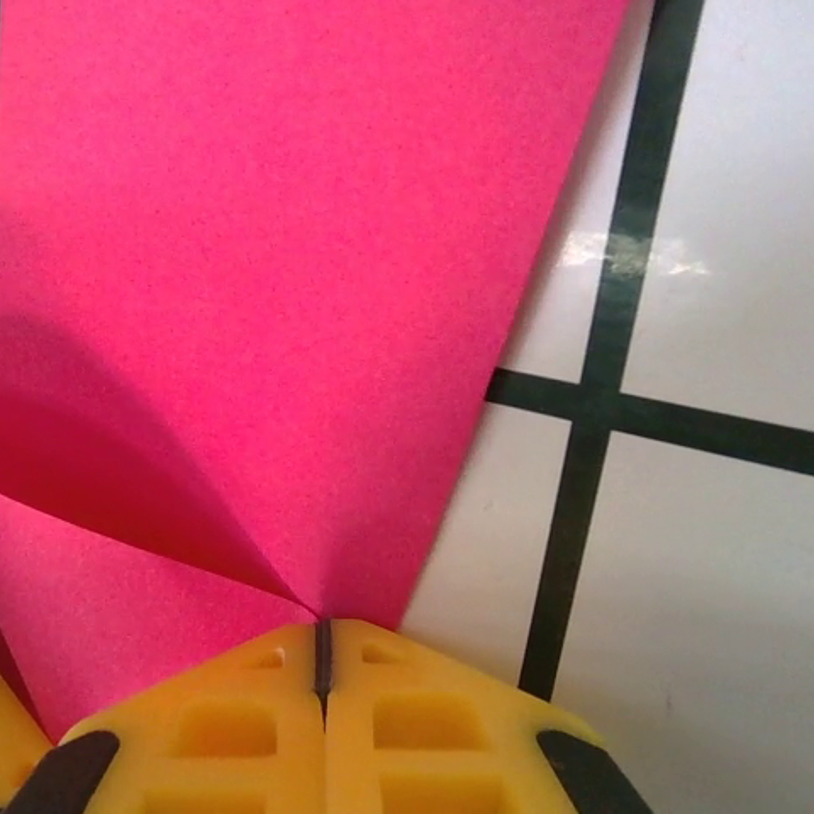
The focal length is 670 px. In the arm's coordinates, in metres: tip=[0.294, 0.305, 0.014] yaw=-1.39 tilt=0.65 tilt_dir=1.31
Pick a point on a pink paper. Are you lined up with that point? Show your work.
Pink paper: pixel (202, 373)
Spot straight below the gripper: (337, 650)
Error right in the image ~ -0.019 m
Error up in the image ~ 0.039 m
Image right, in the arm's axes = (cos(yaw), sin(yaw)) = (cos(-1.39), sin(-1.39)) = (0.180, -0.984)
Image up, in the arm's axes = (-sin(yaw), cos(yaw)) = (0.984, 0.180)
Move = error right * image right + error up * image up = -0.019 * (0.180, -0.984) + 0.039 * (0.984, 0.180) = (0.035, 0.026) m
New position = tip + move = (0.294, 0.305) + (0.035, 0.026) = (0.329, 0.331) m
Distance to move = sqrt(0.035**2 + 0.026**2) = 0.044 m
Lined up (within 0.02 m)? 0.044 >= 0.02, so no
